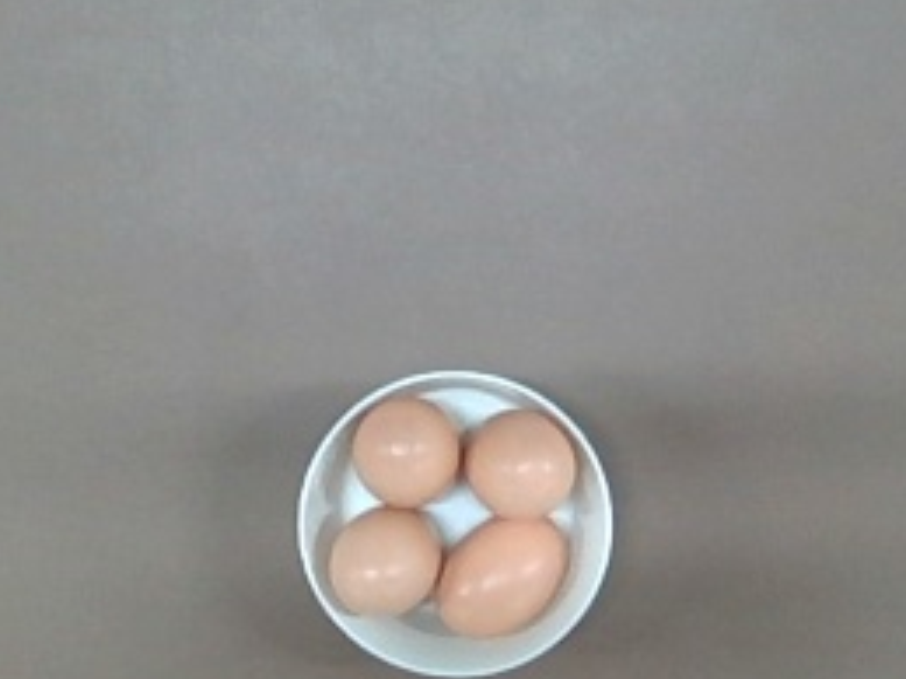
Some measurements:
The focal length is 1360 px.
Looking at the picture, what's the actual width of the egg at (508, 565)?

Approx. 45 millimetres

